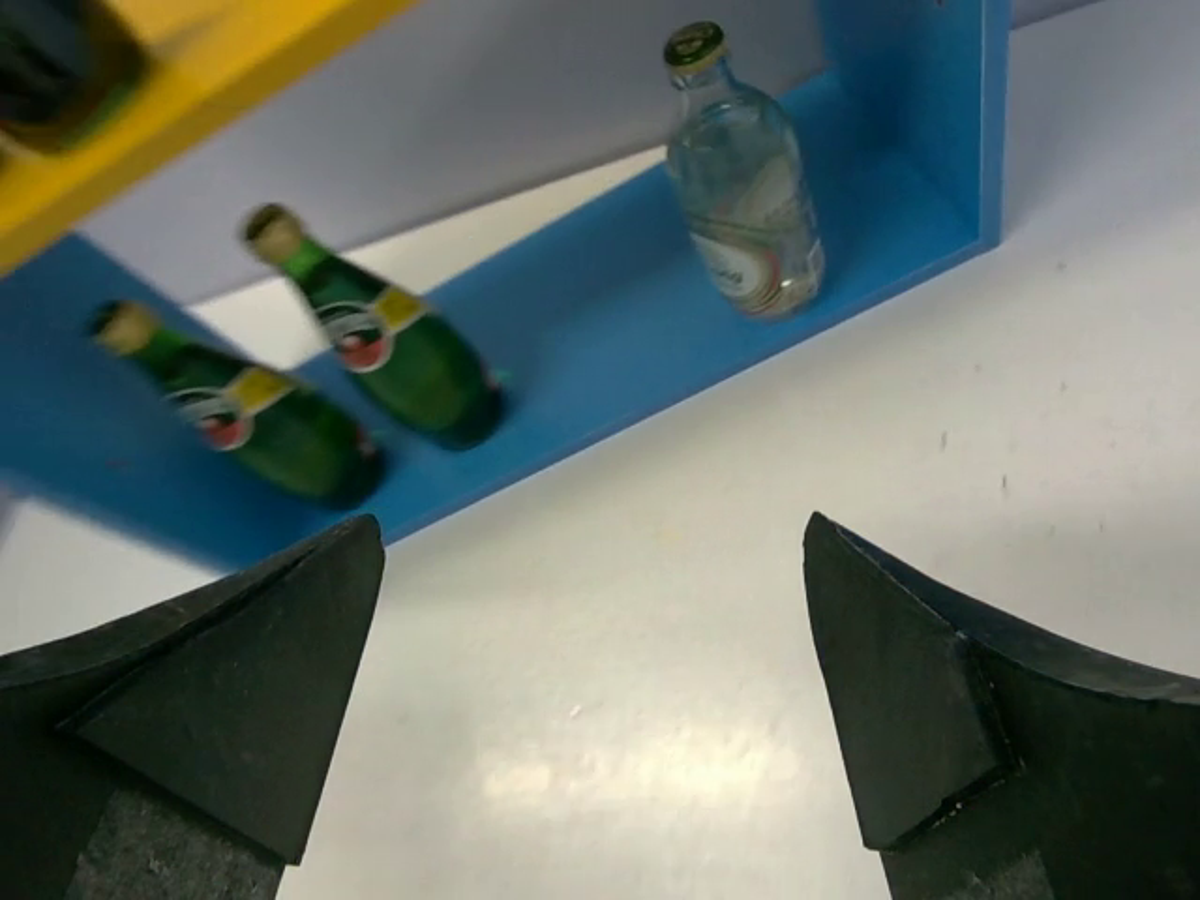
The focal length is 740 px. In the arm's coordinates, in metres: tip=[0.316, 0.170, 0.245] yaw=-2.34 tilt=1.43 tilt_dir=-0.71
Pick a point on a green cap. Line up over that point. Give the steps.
Green cap: pixel (694, 47)
Spot straight below the gripper: (827, 733)
Error right in the image ~ 0.016 m (measured parallel to the ground, though from here the point appears left of the landing spot)
Error up in the image ~ 0.248 m
Image right, in the arm's axes = (cos(yaw), sin(yaw)) = (cos(-2.34), sin(-2.34)) = (-0.696, -0.718)
Image up, in the arm's axes = (-sin(yaw), cos(yaw)) = (0.718, -0.696)
Move = error right * image right + error up * image up = 0.016 * (-0.696, -0.718) + 0.248 * (0.718, -0.696) = (0.167, -0.184) m
Target = tip + move = (0.316, 0.170) + (0.167, -0.184) = (0.483, -0.014) m
Length of the move = sqrt(0.167**2 + (-0.184)**2) = 0.248 m
Lined up before moving (within 0.02 m)? 0.248 >= 0.02, so no
